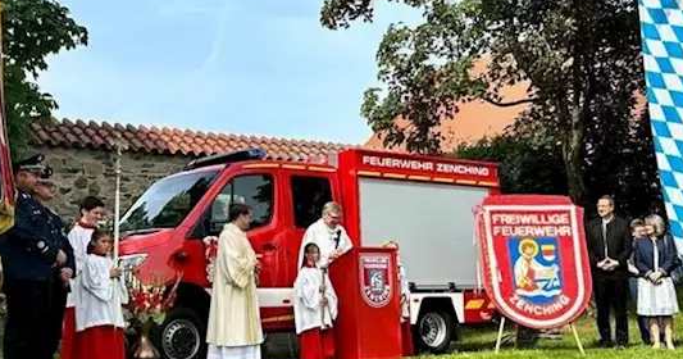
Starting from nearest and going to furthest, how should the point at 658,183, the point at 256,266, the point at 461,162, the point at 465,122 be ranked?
the point at 256,266 < the point at 461,162 < the point at 658,183 < the point at 465,122

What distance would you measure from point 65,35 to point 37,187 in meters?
7.51

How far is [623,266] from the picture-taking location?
11712 mm

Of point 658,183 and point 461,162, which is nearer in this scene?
point 461,162

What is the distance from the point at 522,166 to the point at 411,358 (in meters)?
11.4

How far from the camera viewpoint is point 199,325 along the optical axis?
10890 millimetres

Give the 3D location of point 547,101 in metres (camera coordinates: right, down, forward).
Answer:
(3.94, -1.47, 19.87)

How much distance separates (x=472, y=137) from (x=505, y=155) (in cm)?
814

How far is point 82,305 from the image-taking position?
393 inches

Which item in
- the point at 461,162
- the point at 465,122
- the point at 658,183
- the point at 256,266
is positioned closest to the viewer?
the point at 256,266

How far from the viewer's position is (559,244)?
36.9 ft

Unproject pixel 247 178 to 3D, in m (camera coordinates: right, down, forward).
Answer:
(-0.98, 0.00, 11.24)

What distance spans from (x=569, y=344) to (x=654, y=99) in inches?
125

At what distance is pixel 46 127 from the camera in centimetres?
1757

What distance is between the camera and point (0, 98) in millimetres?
8413

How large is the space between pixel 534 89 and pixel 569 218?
27.3 feet

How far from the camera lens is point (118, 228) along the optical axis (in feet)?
36.2

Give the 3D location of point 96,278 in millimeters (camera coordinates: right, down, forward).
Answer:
(-2264, 931, 9882)

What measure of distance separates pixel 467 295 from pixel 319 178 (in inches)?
94.5

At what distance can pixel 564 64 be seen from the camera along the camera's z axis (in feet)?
61.0

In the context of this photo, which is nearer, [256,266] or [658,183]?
[256,266]

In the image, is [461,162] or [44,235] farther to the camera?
[461,162]

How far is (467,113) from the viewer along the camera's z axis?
32415 mm
